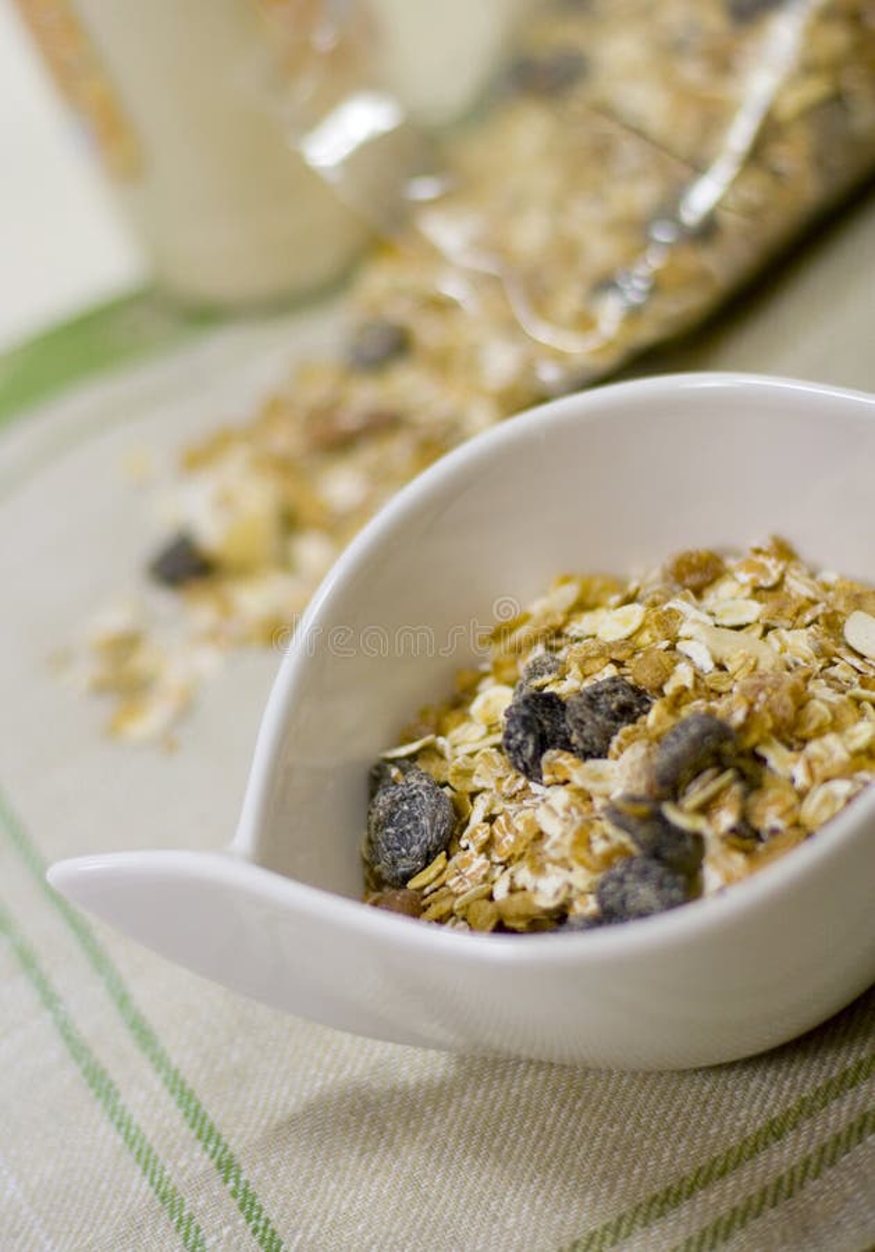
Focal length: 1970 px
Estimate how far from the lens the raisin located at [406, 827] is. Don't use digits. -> nine inches
